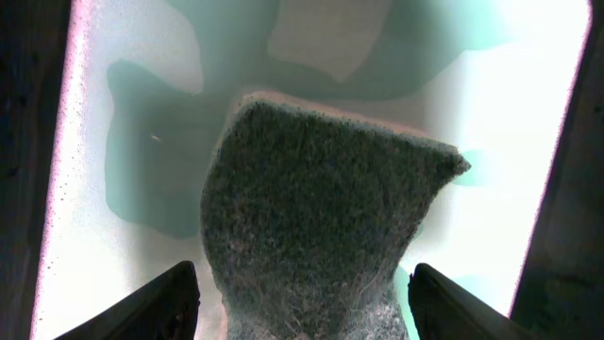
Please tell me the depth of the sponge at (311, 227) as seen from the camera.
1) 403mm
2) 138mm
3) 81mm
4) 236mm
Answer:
3
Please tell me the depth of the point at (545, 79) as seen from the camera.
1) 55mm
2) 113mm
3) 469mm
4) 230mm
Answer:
2
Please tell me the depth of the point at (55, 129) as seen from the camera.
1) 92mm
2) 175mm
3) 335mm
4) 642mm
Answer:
1
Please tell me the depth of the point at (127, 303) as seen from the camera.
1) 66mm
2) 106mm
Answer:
1
